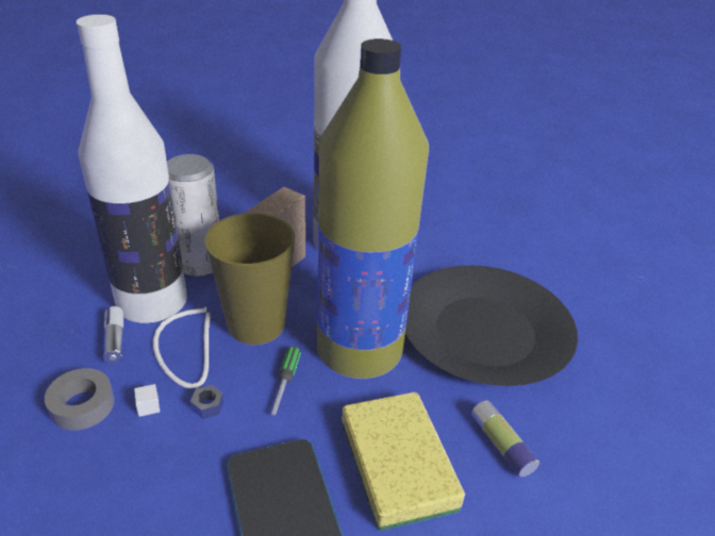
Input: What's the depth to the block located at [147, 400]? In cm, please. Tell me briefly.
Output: Depth: 57.5 cm.
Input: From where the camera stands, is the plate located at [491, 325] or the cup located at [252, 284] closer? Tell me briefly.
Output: The cup sits closer.
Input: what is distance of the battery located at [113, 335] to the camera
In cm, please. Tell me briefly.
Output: 63.5 cm or so.
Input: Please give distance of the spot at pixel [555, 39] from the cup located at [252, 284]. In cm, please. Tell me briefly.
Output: Close to 110.2 cm.
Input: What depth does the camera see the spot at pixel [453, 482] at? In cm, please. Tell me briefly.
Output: Roughly 51.9 cm.
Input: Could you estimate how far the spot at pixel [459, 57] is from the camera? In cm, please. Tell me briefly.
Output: 131.2 cm from the camera.
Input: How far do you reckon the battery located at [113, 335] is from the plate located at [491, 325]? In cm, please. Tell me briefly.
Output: Somewhere around 38.9 cm.
